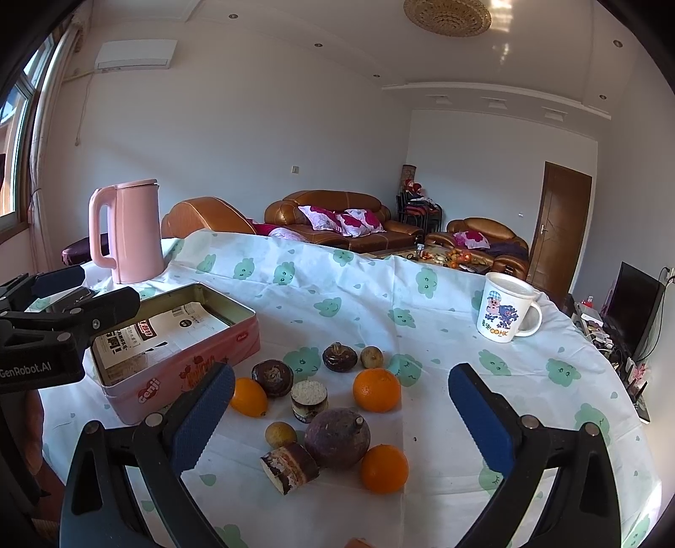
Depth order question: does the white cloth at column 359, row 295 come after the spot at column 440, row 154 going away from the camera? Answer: no
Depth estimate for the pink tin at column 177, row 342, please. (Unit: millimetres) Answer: 286 millimetres
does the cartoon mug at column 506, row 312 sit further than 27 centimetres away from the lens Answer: yes
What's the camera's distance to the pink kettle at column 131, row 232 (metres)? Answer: 0.395 metres
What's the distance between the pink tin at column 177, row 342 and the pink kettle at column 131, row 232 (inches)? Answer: 12.1 inches
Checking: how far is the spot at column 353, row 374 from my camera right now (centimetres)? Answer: 28.4 centimetres
